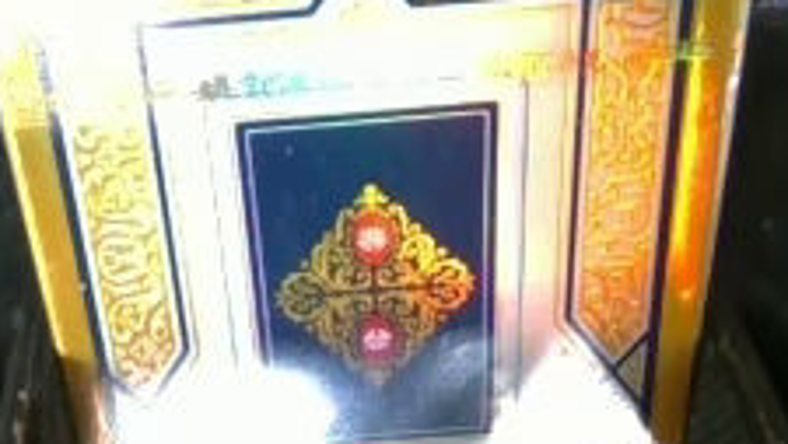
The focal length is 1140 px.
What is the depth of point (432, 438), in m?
0.114
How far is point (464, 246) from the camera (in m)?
0.102
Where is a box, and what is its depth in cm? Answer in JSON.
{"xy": [362, 15], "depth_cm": 9.1}
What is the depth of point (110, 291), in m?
0.105
